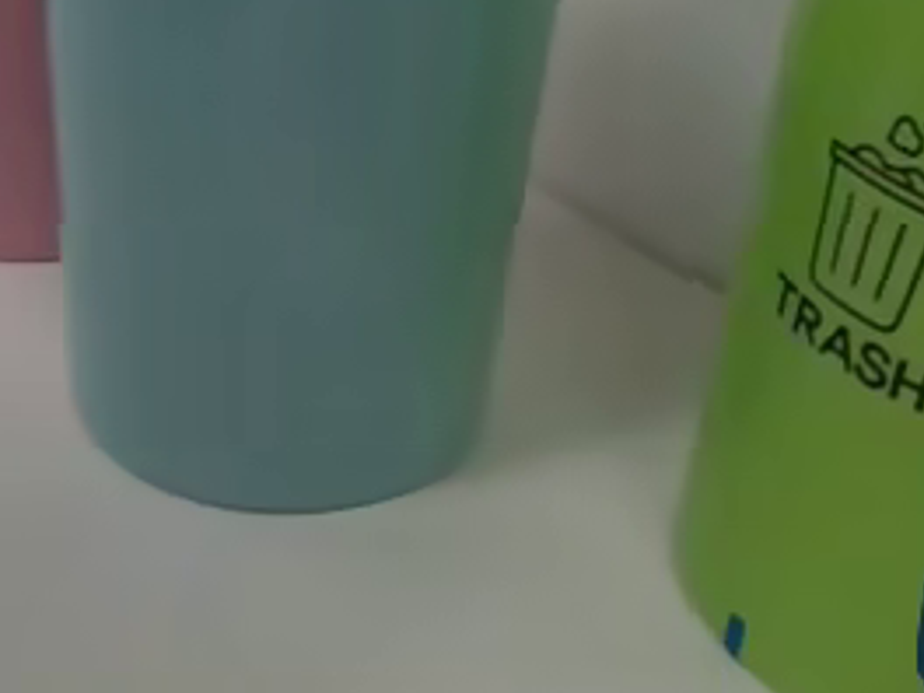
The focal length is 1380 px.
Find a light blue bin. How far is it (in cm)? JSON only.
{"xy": [299, 26], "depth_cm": 34.7}
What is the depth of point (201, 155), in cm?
37.5
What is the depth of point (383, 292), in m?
0.403
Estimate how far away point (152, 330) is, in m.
0.415
